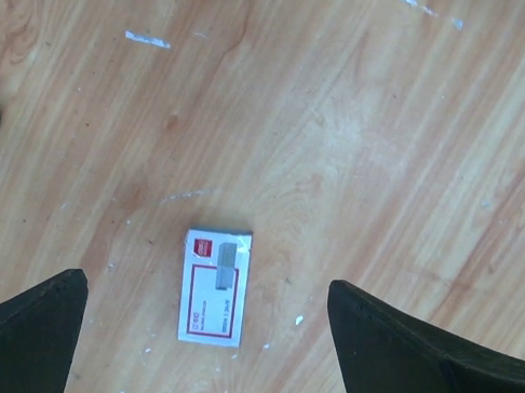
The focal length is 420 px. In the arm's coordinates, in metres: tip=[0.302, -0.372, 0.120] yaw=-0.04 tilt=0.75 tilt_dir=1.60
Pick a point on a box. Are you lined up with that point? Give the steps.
Box: pixel (217, 256)
Spot straight below the gripper: (217, 243)
Error right in the image ≈ 0.000 m
Error up in the image ≈ -0.007 m
Image right, in the arm's axes = (cos(yaw), sin(yaw)) = (cos(-0.04), sin(-0.04)) = (0.999, -0.040)
Image up, in the arm's axes = (-sin(yaw), cos(yaw)) = (0.040, 0.999)
Move = error right * image right + error up * image up = 0.000 * (0.999, -0.040) + (-0.007) * (0.040, 0.999) = (0.000, -0.007) m
Target = tip + move = (0.302, -0.372) + (0.000, -0.007) = (0.302, -0.379) m
Distance to move = sqrt(0.000^2 + (-0.007)^2) = 0.007 m
Lined up (within 0.02 m)? 0.007 < 0.02, so yes
